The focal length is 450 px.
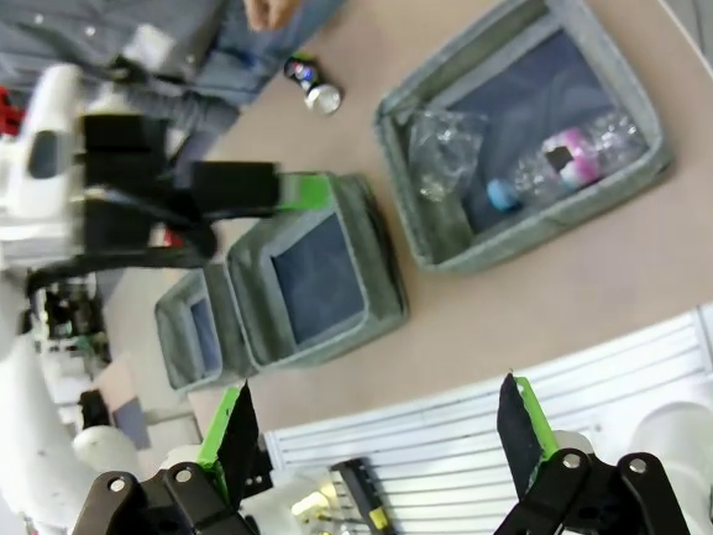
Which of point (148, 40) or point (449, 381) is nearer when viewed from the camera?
point (449, 381)

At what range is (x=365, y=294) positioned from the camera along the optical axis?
0.542 m

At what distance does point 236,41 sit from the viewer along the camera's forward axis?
754 mm

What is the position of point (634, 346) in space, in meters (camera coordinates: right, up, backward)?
(0.364, -0.101, -0.510)

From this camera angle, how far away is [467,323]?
1.743 feet

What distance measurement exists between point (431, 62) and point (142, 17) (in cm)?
48.3

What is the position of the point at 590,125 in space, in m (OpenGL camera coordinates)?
(0.219, 0.133, -0.372)

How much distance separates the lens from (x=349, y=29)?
642 mm

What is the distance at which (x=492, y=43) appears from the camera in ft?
1.475

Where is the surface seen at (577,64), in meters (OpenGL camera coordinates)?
(0.235, 0.214, -0.407)

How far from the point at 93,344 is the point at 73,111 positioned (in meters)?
5.447

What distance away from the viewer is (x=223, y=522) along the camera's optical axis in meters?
0.080

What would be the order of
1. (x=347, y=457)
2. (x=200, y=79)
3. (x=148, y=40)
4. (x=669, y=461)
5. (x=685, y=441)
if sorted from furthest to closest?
(x=347, y=457)
(x=200, y=79)
(x=148, y=40)
(x=685, y=441)
(x=669, y=461)

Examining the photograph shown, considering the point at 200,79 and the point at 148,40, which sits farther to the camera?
the point at 200,79

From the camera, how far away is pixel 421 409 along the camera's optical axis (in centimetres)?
76.0

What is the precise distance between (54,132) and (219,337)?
2.077 ft

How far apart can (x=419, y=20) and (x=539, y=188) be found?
30.5 centimetres

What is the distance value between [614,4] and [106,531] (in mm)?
559

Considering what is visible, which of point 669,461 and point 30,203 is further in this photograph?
point 669,461

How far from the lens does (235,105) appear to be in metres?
0.899

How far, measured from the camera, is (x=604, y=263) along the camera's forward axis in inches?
16.30

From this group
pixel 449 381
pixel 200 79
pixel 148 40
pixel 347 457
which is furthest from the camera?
pixel 347 457

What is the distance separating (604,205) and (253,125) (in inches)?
25.74
